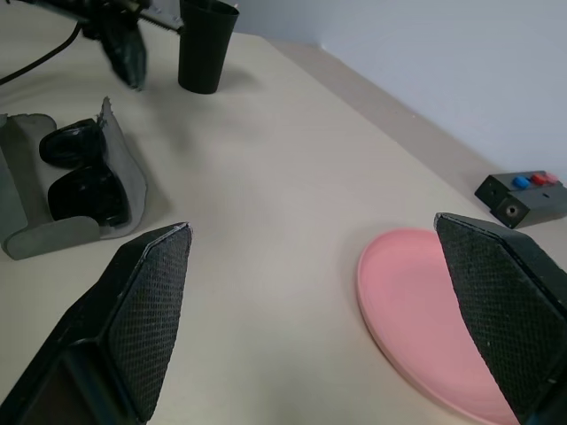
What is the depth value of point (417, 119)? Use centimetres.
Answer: It's 72.3 cm away.
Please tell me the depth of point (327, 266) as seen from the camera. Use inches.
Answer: 12.6 in, roughly.
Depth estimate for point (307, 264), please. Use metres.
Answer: That's 0.316 m.
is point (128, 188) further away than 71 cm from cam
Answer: no
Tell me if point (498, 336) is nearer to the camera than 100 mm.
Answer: yes
